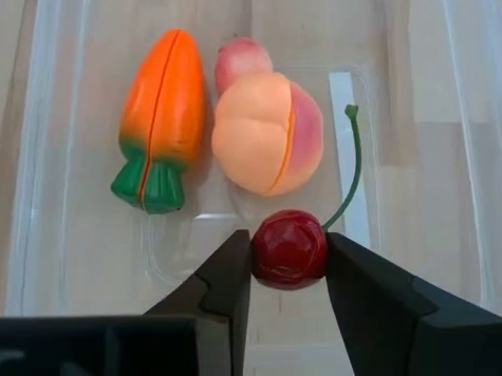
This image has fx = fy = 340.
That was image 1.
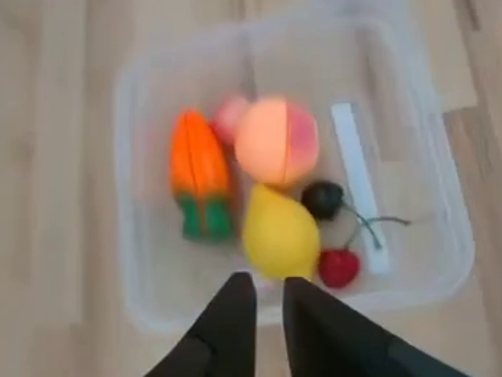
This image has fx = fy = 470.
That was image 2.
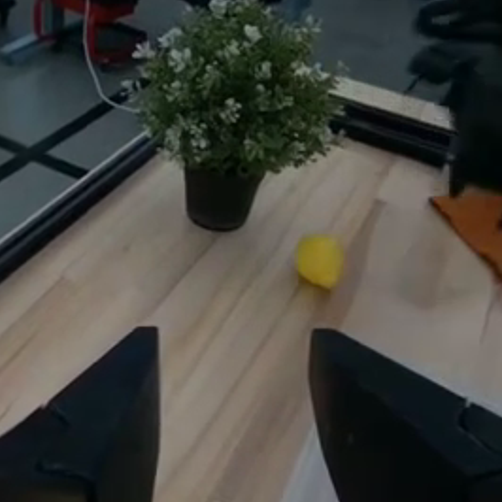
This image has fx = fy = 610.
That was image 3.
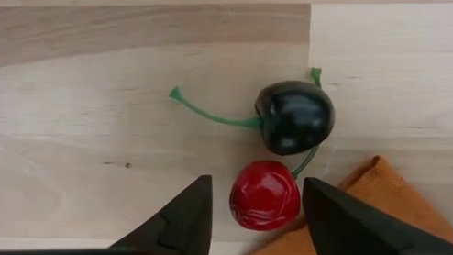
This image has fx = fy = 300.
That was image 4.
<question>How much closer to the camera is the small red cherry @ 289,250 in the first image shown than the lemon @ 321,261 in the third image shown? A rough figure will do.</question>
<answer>459mm</answer>
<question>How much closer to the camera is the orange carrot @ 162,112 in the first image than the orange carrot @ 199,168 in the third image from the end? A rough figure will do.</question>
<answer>136mm</answer>
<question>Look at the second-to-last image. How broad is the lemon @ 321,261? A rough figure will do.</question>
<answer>43mm</answer>
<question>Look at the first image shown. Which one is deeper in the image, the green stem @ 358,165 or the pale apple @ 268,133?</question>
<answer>The green stem</answer>
